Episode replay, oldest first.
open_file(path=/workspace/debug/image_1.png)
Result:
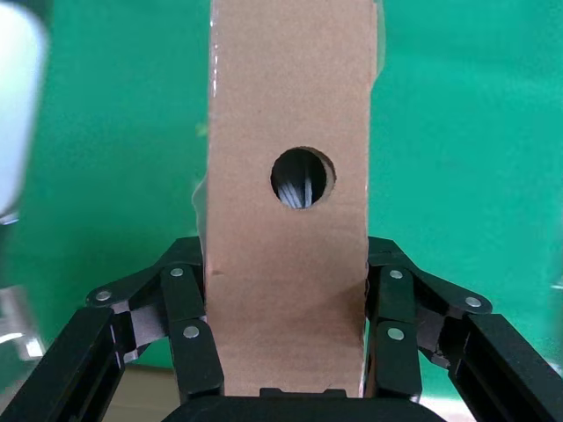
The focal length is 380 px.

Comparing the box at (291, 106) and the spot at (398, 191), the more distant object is the spot at (398, 191).
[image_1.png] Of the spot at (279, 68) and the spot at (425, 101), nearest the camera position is the spot at (279, 68).
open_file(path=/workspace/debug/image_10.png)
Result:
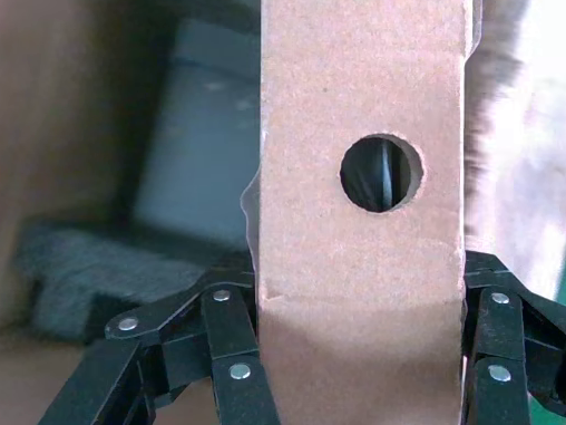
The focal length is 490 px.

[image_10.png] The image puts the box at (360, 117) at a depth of 11 cm.
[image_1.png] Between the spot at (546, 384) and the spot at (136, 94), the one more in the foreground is the spot at (546, 384).
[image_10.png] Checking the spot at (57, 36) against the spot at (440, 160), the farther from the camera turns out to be the spot at (57, 36).
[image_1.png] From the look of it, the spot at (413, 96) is 42 cm from the camera.
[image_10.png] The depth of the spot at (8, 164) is 37 cm.
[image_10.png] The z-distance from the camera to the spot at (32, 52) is 37 cm.
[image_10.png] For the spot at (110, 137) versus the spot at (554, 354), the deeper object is the spot at (110, 137).
